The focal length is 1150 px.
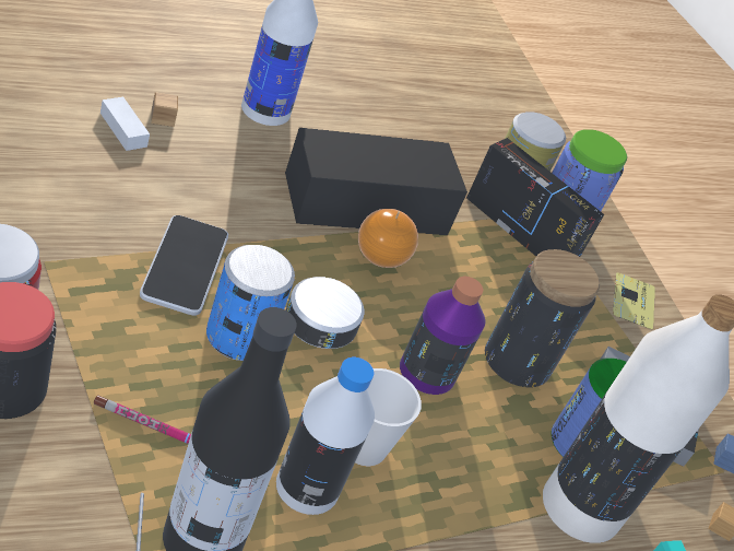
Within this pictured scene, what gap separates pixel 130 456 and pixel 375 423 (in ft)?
0.79

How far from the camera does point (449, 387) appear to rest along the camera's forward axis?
1283 mm

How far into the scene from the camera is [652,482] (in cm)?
113.5

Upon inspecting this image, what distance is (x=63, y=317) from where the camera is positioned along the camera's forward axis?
1205mm

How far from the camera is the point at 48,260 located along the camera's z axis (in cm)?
125.7

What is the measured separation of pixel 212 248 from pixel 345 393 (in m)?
0.37

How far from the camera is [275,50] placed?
57.76 inches

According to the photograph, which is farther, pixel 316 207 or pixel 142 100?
pixel 142 100

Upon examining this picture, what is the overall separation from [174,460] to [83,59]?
65.7 centimetres

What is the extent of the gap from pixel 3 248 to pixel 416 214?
1.772 feet

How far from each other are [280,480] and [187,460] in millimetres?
172

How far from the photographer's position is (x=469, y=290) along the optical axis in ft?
3.96

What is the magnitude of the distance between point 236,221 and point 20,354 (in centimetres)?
41.4

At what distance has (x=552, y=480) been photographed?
3.957 feet

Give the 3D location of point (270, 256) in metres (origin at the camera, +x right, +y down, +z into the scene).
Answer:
(-0.101, -0.020, 1.199)

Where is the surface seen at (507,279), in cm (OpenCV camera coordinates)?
(17.6, 0.5, 145.8)

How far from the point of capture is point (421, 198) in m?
1.43

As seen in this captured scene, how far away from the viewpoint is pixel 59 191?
1.34 metres

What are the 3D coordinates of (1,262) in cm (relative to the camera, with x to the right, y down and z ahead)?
(-35.1, -1.2, 109.1)
